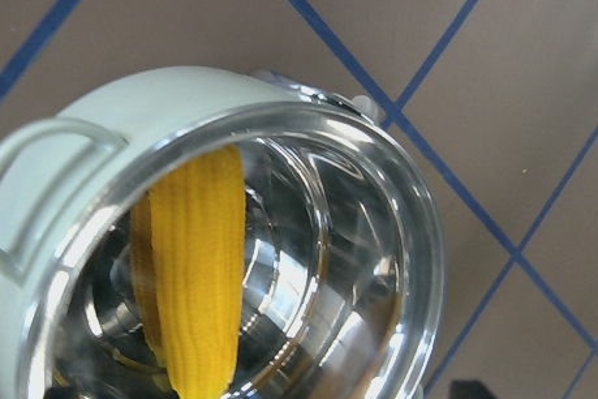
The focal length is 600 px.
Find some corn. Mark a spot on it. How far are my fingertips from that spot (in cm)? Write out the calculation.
Where the fingertips would meet: at (258, 397), depth ≈ 16.0 cm
Corn: at (198, 201), depth ≈ 30.4 cm
Ahead = object depth − fingertip depth = 30.4 − 16.0 = 14.4 cm
Right of the fingertips ≈ -2.0 cm
Down from the fingertips ≈ -4.6 cm
Total distance = √(ahead² + right² + down²) = √(14.4² + (-2.0)² + (-4.6)²) = 15.2 cm
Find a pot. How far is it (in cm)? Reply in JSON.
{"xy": [345, 264], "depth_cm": 37.8}
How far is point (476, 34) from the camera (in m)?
0.491
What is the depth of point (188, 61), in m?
0.382
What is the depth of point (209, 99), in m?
0.252
